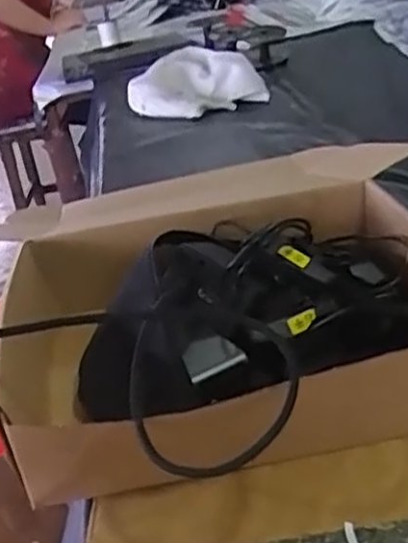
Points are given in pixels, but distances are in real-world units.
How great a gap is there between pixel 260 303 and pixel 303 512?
0.567ft

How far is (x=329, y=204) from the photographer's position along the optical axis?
660 millimetres

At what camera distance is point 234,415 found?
1.387 feet

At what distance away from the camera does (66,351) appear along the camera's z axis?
59.3cm

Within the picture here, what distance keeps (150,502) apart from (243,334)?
13.7 centimetres

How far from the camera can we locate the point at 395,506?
0.423 metres

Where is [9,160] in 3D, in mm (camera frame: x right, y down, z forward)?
(-645, -364, 2384)

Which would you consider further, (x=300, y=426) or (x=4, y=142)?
(x=4, y=142)

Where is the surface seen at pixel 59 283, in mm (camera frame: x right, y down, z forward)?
(-139, 12, 682)

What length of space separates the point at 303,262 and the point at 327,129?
590 mm

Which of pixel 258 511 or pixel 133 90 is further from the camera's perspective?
pixel 133 90

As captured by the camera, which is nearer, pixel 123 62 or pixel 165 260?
pixel 165 260

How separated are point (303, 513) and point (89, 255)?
33.1cm

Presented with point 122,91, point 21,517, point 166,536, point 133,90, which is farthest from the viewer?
point 122,91

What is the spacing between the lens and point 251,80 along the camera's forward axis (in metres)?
1.300

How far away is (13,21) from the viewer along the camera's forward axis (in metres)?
2.181

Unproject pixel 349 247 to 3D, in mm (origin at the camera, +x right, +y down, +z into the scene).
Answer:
(129, -21, 643)

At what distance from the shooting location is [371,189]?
0.645 metres

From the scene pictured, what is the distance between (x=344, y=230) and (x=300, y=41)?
99.4cm

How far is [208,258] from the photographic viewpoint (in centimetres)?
55.0

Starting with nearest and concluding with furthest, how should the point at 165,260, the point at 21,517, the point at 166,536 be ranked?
the point at 166,536, the point at 165,260, the point at 21,517

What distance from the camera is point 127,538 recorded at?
43.1 centimetres
